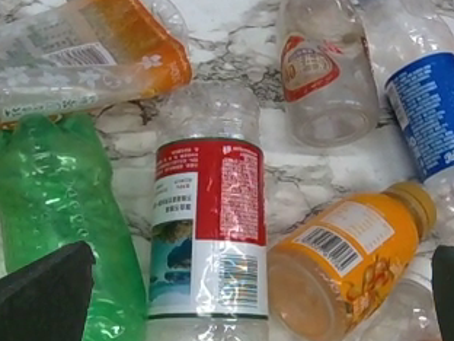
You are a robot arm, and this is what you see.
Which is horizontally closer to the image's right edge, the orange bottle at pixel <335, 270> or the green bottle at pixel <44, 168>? the orange bottle
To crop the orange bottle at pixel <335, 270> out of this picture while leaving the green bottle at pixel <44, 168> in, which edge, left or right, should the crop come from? right
